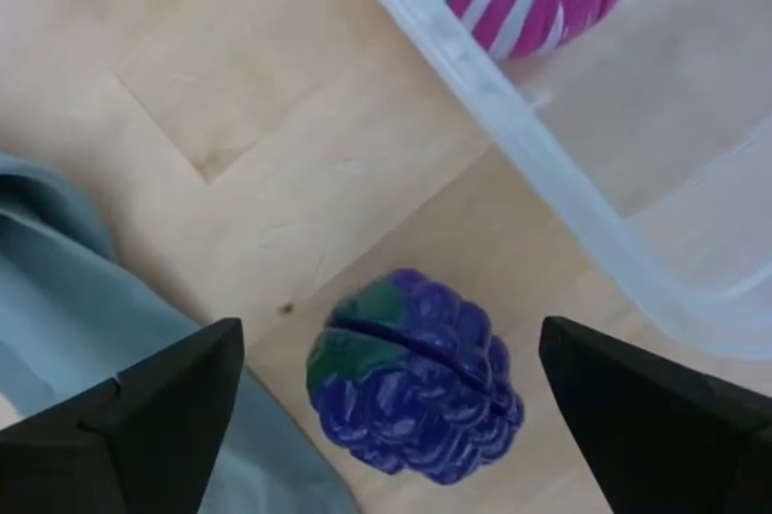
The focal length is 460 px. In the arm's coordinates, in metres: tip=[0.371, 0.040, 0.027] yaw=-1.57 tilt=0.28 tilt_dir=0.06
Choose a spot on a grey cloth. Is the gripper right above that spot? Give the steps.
Grey cloth: pixel (22, 271)
Where the gripper would land: (396, 341)
Error right in the image ≈ -0.102 m
Error up in the image ≈ 0.015 m
Image right, in the arm's axes = (cos(yaw), sin(yaw)) = (cos(-1.57), sin(-1.57)) = (0.001, -1.000)
Image up, in the arm's axes = (-sin(yaw), cos(yaw)) = (1.000, 0.001)
Move = error right × image right + error up × image up = -0.102 × (0.001, -1.000) + 0.015 × (1.000, 0.001) = (0.015, 0.102) m
Target = tip + move = (0.371, 0.040) + (0.015, 0.102) = (0.386, 0.142) m
Distance to move = √(0.015² + 0.102²) = 0.103 m
Lined up (within 0.02 m)? 0.103 ≥ 0.02, so no
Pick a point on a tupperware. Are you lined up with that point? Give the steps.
Tupperware: pixel (636, 227)
Where the gripper would land: (396, 341)
Error right in the image ≈ 0.075 m
Error up in the image ≈ 0.027 m
Image right, in the arm's axes = (cos(yaw), sin(yaw)) = (cos(-1.57), sin(-1.57)) = (0.001, -1.000)
Image up, in the arm's axes = (-sin(yaw), cos(yaw)) = (1.000, 0.001)
Move = error right × image right + error up × image up = 0.075 × (0.001, -1.000) + 0.027 × (1.000, 0.001) = (0.027, -0.075) m
Target = tip + move = (0.371, 0.040) + (0.027, -0.075) = (0.398, -0.035) m
Distance to move = √(0.027² + (-0.075)²) = 0.080 m
Lined up (within 0.02 m)? 0.080 ≥ 0.02, so no
